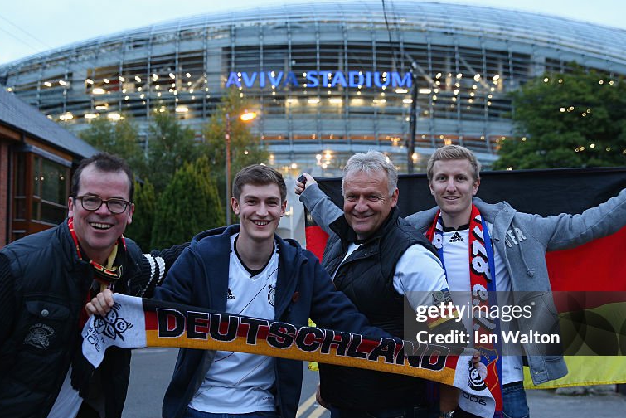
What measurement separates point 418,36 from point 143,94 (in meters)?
26.0

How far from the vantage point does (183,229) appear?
1309 inches

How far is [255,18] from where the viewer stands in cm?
6716

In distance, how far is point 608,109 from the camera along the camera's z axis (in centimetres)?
3653

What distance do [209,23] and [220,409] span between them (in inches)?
2636

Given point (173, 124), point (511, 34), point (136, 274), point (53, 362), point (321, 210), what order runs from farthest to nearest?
point (511, 34) > point (173, 124) > point (321, 210) > point (136, 274) > point (53, 362)

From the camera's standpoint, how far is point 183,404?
304 centimetres

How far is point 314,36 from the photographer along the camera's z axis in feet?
205

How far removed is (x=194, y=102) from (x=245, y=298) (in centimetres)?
6141

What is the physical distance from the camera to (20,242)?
9.12 ft

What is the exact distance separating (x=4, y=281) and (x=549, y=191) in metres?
3.54

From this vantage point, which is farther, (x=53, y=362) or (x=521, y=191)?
(x=521, y=191)

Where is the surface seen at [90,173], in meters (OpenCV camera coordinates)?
(-0.93, -0.15, 2.85)

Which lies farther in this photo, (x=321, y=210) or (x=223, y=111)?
(x=223, y=111)

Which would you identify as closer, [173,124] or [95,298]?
[95,298]

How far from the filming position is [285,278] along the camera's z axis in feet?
10.7

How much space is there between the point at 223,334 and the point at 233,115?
137ft

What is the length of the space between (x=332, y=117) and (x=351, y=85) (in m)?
3.27

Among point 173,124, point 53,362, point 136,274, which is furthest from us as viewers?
point 173,124

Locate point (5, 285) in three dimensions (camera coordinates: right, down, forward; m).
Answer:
(-1.18, 0.29, 2.60)

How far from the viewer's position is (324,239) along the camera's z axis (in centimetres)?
512

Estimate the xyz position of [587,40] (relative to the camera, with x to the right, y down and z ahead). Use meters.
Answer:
(28.42, -17.46, 70.42)

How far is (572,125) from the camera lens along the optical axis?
3621cm
